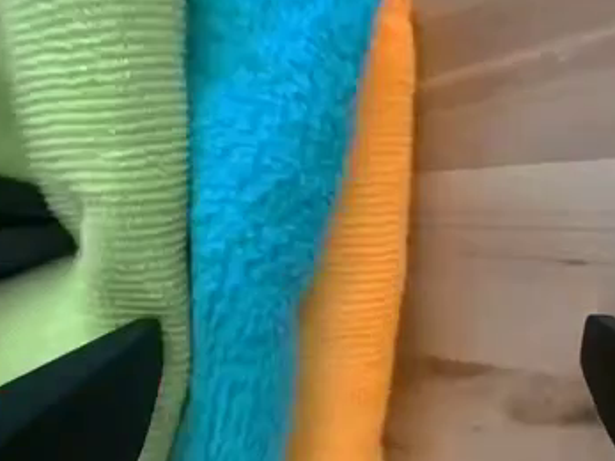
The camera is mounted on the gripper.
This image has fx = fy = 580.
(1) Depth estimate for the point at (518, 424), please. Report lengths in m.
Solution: Approx. 0.130 m.
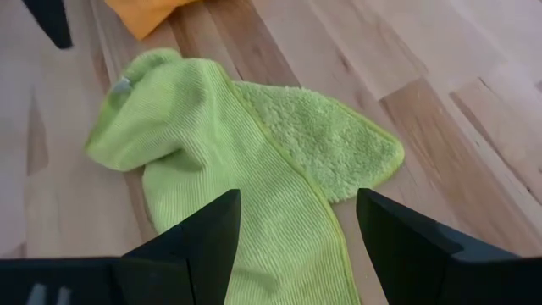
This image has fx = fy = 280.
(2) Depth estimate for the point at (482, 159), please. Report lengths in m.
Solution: Approx. 0.183 m.
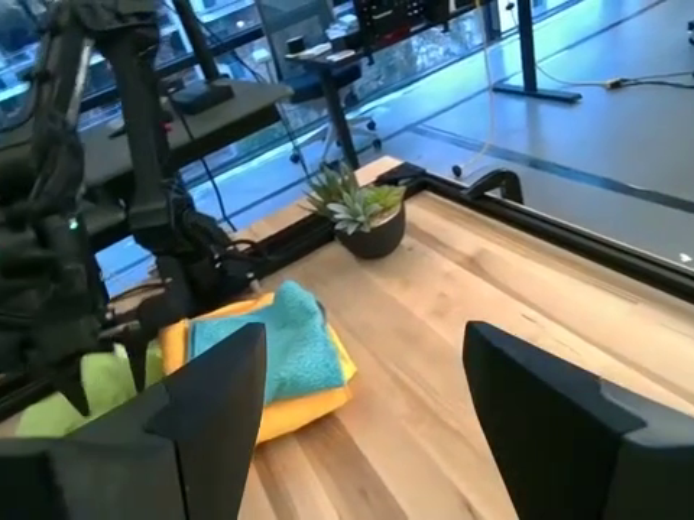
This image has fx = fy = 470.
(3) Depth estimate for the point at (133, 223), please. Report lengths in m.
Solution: Approx. 0.581 m.
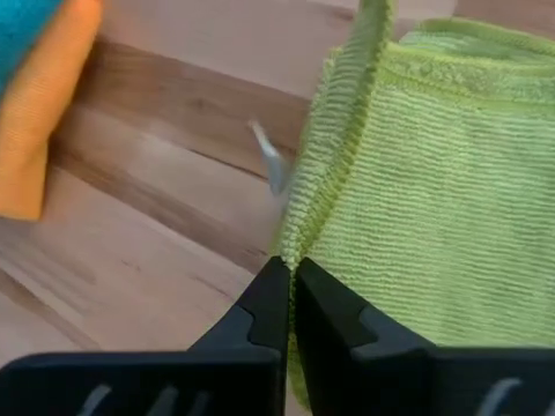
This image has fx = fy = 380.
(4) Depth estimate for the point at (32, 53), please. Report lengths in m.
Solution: Approx. 0.193 m.
